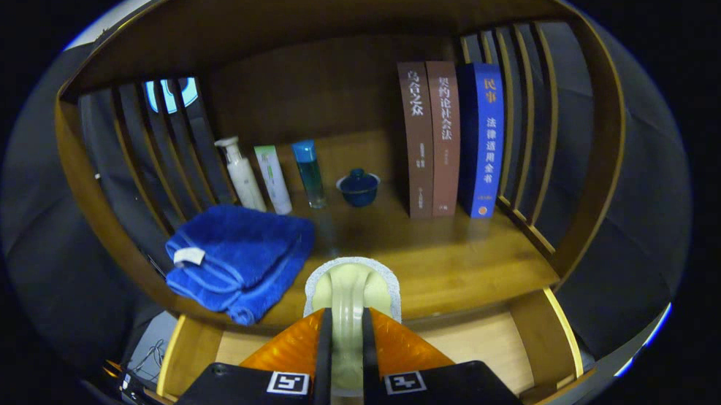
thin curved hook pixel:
Thin curved hook not found
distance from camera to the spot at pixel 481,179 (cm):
31
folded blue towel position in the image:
237,258
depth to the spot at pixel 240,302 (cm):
21
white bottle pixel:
242,175
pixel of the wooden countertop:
460,258
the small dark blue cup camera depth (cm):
39
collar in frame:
No
